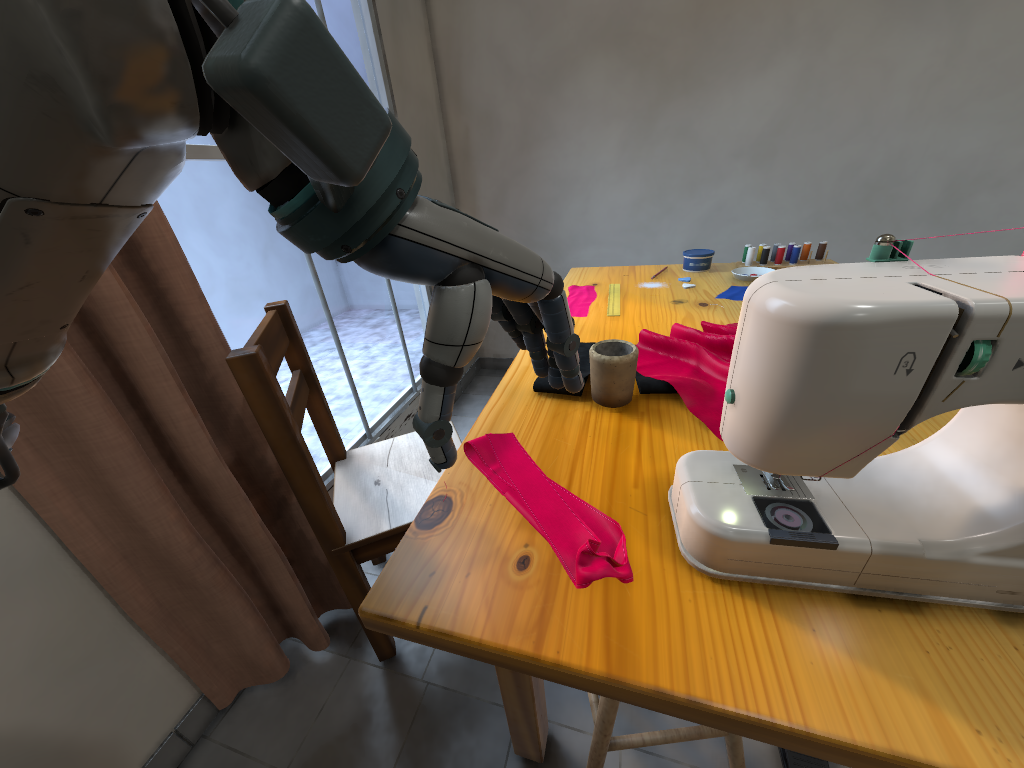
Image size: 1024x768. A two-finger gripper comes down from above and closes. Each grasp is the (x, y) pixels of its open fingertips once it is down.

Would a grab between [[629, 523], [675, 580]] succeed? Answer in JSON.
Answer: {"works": false, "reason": "misses"}

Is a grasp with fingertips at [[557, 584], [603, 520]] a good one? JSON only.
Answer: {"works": false, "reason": "slips"}

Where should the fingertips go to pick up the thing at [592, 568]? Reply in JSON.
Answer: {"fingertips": [[568, 590], [633, 536]]}

